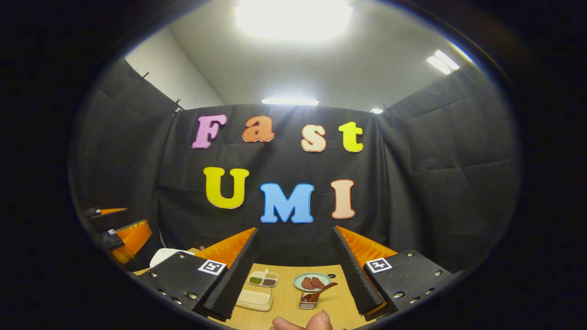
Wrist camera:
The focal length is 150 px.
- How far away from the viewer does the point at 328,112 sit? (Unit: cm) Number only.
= 111.8
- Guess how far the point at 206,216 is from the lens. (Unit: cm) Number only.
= 83.9
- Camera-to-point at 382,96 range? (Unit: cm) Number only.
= 217.8
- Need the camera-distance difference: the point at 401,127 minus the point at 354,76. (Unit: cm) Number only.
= -103.5
